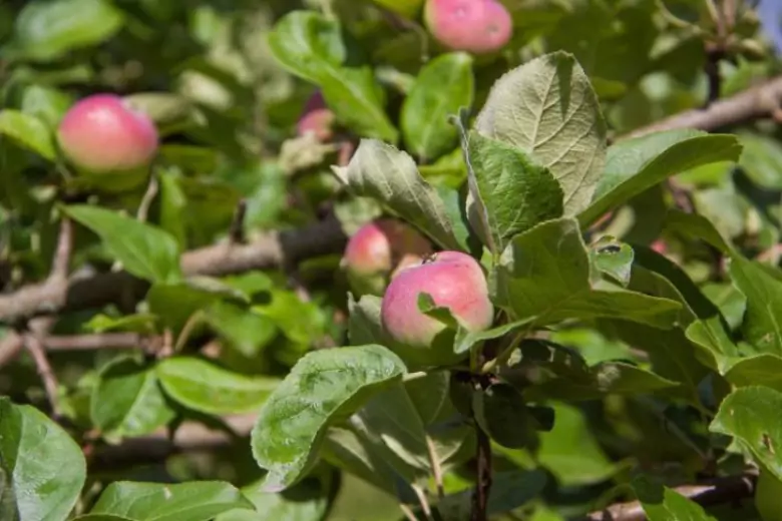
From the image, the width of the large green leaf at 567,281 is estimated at 3.8 cm.
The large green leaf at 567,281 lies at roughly 66.6 cm from the camera.
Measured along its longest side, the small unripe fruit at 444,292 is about 4.4 cm.
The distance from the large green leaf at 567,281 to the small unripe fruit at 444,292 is 5.5 cm.
